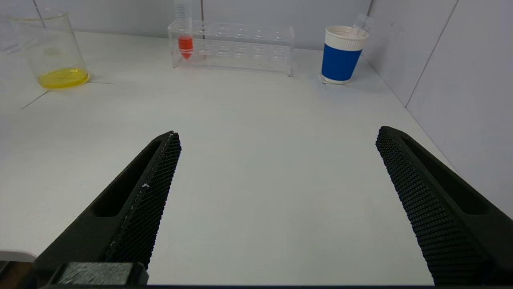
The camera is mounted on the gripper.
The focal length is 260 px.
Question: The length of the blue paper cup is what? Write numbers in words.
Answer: eleven centimetres

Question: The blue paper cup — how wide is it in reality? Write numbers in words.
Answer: six centimetres

